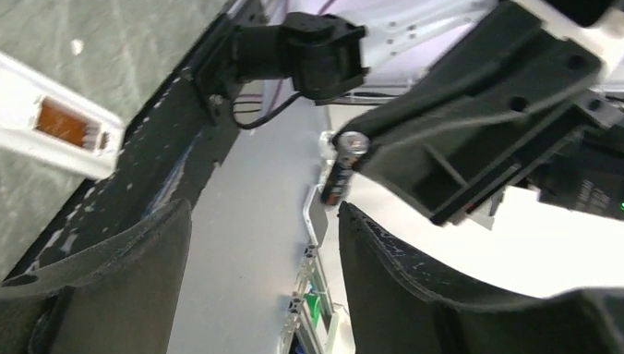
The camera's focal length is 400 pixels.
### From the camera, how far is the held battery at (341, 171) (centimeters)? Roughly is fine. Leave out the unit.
15

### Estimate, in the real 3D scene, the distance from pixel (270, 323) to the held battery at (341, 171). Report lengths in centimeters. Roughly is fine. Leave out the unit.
56

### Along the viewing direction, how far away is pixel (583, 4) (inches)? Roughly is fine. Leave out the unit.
8

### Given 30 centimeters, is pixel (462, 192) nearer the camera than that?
yes

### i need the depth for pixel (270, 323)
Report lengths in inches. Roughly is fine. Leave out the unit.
26

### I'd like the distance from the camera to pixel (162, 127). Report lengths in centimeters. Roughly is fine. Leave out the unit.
35

